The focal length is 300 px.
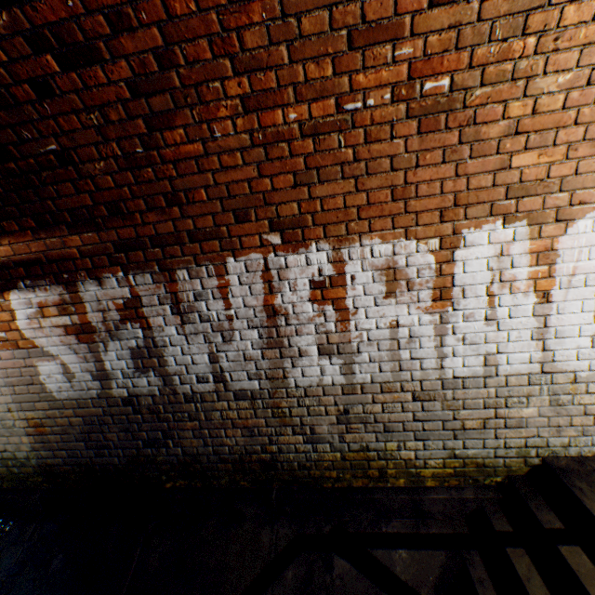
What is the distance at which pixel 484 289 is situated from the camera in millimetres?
2121

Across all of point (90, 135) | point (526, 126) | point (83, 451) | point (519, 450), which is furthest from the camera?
point (83, 451)

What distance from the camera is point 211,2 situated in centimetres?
143

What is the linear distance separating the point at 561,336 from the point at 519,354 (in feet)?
0.99

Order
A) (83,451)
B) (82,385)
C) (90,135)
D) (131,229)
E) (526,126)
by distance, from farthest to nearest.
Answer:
(83,451) → (82,385) → (131,229) → (90,135) → (526,126)

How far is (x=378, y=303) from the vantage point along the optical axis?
224 centimetres

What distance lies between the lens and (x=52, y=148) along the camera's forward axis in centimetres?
196

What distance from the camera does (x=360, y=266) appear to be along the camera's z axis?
85.6 inches

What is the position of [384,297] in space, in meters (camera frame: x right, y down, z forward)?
(0.65, 0.00, 2.22)

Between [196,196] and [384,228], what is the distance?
1.33m

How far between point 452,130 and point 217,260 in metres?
1.77

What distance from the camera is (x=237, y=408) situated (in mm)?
2637

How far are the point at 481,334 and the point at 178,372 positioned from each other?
97.3 inches

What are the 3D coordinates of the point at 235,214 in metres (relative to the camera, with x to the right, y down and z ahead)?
(-0.44, -0.59, 2.13)

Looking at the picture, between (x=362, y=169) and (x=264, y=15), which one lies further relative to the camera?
(x=362, y=169)

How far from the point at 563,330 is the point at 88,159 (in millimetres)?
3510

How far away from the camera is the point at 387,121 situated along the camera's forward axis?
5.79 ft

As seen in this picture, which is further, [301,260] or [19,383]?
[19,383]

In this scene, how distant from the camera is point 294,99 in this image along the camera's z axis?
1.72 m

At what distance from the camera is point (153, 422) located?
2.79m

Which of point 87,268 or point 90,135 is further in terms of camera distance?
point 87,268

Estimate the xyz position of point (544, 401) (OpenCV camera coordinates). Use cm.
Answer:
(189, 79, 228)

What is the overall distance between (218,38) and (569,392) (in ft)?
10.8
